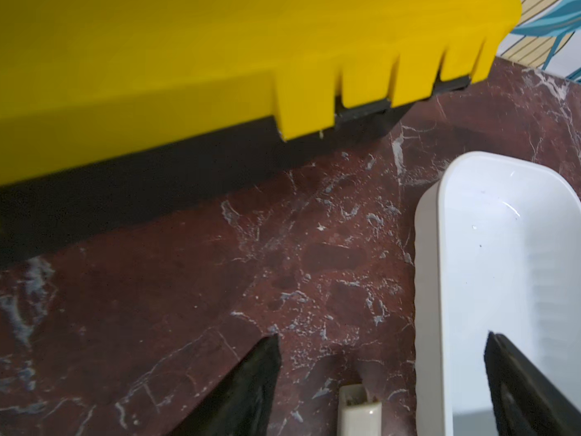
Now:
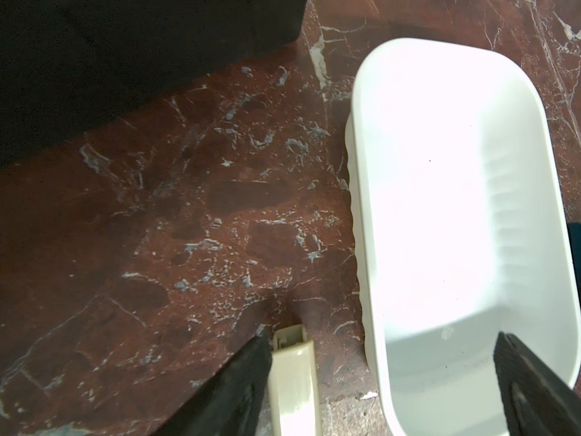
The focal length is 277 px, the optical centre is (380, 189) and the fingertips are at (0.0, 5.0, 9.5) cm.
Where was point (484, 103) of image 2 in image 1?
[529, 202]
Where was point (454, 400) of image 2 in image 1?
out of view
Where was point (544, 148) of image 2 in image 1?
out of view
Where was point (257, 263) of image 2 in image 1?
[333, 319]
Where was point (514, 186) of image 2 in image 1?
[552, 280]
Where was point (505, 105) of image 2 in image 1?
[548, 206]
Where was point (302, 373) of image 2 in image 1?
[372, 432]
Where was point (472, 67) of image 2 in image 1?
[525, 175]
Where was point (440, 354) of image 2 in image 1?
out of view
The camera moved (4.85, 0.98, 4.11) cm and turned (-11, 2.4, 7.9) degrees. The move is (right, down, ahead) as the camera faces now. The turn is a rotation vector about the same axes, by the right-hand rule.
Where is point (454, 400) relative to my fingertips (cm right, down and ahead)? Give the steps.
In image 1: out of view, so can't triangulate
Depth ≈ 20.7 cm
Right of the camera ≈ 5.5 cm
Down from the camera ≈ 14.8 cm
From the fingertips = (right, down, depth) - fingertips = (5.5, 14.8, 20.7) - (0.0, 5.0, 9.5) = (5.5, 9.8, 11.2) cm
Is that point where the fingertips would close? no
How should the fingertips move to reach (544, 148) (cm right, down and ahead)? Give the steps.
In image 1: out of view, so can't triangulate
Depth ≈ 22.3 cm
Right of the camera ≈ 13.2 cm
Down from the camera ≈ -3.1 cm
From the fingertips = (right, down, depth) - fingertips = (13.2, -3.1, 22.3) - (0.0, 5.0, 9.5) = (13.2, -8.1, 12.8) cm
Is that point where the fingertips would close? no
